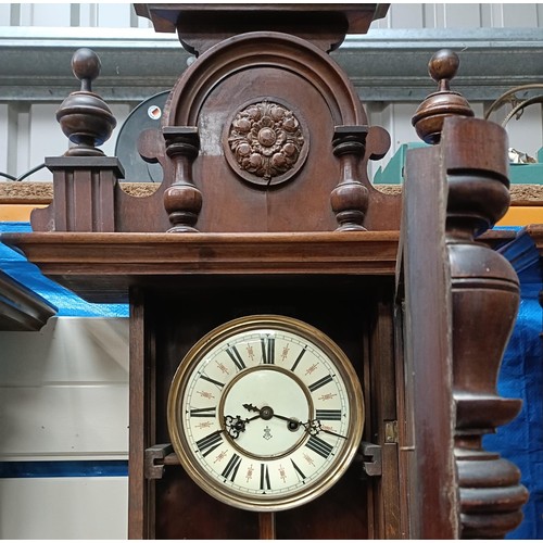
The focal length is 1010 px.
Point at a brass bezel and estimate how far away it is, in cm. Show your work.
Pixel: (311, 487)
Edge pixels: (226, 502), (306, 324)
Span in the image = sqrt((306 - 226)**2 + (502 - 324)**2) = 195 px
True span ~ 18.1 cm
Depth = focal length * true span / span in the image = 1010 * 18.1 / 195 = 93.7 cm
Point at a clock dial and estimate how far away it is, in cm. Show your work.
Pixel: (266, 413)
Edge pixels: (173, 439), (360, 387)
Span in the image = sqrt((360 - 173)**2 + (439 - 387)**2) = 194 px
True span ~ 18.1 cm
Depth = focal length * true span / span in the image = 1010 * 18.1 / 194 = 94.2 cm
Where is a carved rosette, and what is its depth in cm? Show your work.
Pixel: (266, 143)
Edge pixels: (263, 186), (269, 100)
Span in the image = sqrt((269 - 263)**2 + (186 - 100)**2) = 86 px
True span ~ 8.1 cm
Depth = focal length * true span / span in the image = 1010 * 8.1 / 86 = 95.1 cm
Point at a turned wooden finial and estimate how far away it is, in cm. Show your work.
Pixel: (86, 110)
Edge pixels: (85, 48), (86, 155)
Span in the image = sqrt((86 - 85)**2 + (155 - 48)**2) = 107 px
True span ~ 9.8 cm
Depth = focal length * true span / span in the image = 1010 * 9.8 / 107 = 92.5 cm
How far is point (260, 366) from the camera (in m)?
0.949
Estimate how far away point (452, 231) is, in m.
0.672
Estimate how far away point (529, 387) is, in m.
1.151
